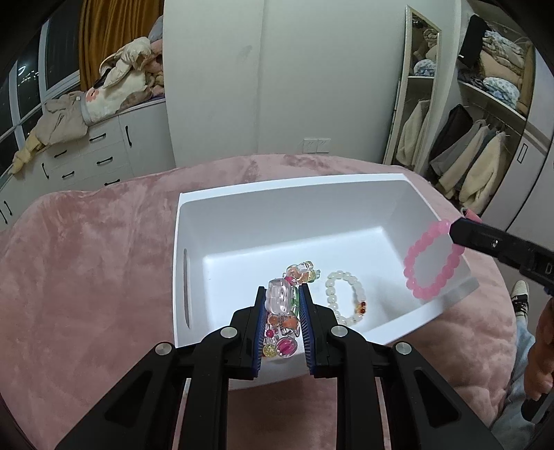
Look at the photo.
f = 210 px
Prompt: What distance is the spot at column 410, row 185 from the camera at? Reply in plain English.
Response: The spot at column 410, row 185 is at a depth of 23.9 centimeters.

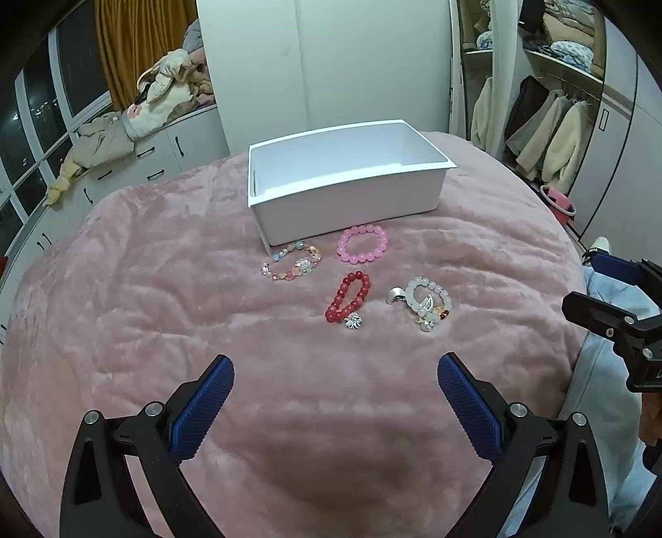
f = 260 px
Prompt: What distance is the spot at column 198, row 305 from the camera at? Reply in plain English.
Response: The spot at column 198, row 305 is at a depth of 30.2 centimeters.

